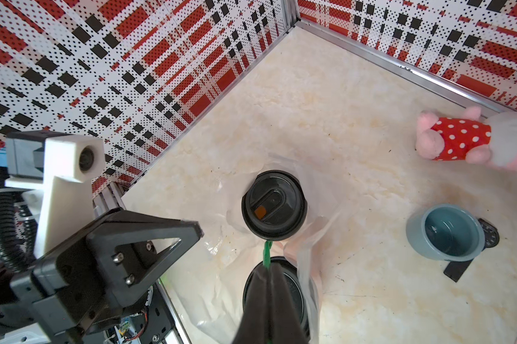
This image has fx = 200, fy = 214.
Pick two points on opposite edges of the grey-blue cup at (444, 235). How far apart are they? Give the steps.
Actual size ~ 7.7 cm
Opposite edges: (443, 259), (447, 204)
Size in the image = sqrt((447 - 443)**2 + (259 - 204)**2) = 55 px
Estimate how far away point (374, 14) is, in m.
0.49
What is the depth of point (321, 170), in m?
0.45
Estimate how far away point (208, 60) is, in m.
0.57
